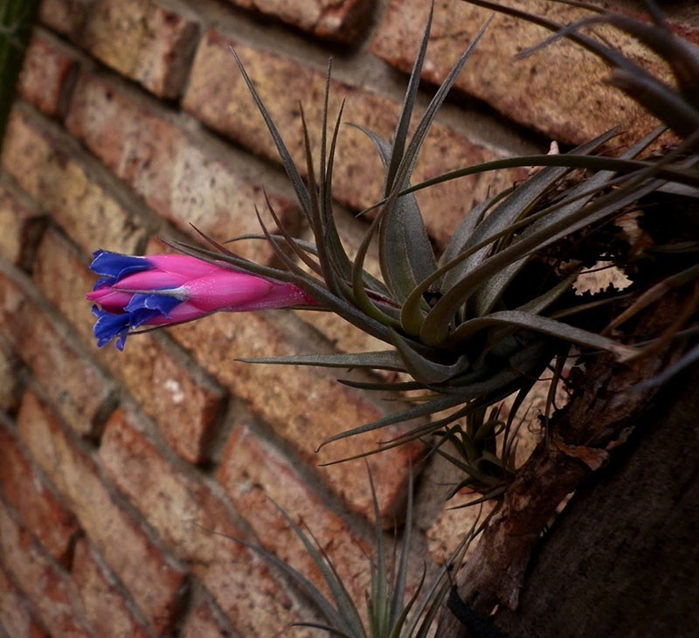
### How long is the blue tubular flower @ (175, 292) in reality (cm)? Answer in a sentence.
The longest side of the blue tubular flower @ (175, 292) is approximately 8.9 cm.

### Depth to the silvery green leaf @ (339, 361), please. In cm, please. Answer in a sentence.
In this image, the depth of the silvery green leaf @ (339, 361) is roughly 50.5 cm.

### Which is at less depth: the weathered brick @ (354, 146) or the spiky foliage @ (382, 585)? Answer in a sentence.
Comparing the weathered brick @ (354, 146) and the spiky foliage @ (382, 585), the smaller distance from the camera belongs to the spiky foliage.

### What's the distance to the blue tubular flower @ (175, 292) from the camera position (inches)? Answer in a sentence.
The camera sees the blue tubular flower @ (175, 292) at a depth of 20.1 in.

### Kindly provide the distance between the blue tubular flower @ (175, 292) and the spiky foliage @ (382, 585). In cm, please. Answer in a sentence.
The direct distance between the blue tubular flower @ (175, 292) and the spiky foliage @ (382, 585) works out to 19.6 cm.

